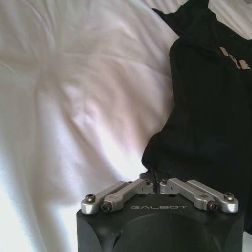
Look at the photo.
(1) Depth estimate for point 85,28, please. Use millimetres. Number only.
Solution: 343
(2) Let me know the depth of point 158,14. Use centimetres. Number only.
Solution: 43.4
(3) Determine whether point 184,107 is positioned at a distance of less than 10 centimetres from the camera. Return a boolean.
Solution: False
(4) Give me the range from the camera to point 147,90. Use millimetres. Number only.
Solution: 283
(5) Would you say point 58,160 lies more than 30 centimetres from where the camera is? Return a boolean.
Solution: False
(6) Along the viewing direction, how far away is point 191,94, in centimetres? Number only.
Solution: 31.2
